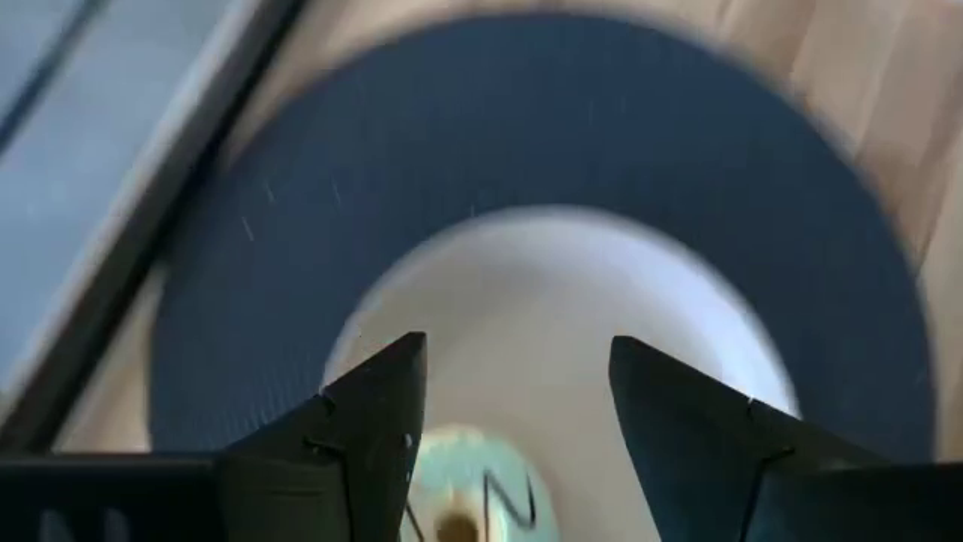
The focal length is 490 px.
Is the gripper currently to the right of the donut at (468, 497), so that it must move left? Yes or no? Yes
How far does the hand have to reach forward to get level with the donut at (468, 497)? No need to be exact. Approximately 8cm
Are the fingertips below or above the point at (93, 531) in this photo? Above
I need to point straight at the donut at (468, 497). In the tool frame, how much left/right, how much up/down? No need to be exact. Left 2cm, down 11cm
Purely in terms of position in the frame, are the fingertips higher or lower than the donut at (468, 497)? Higher
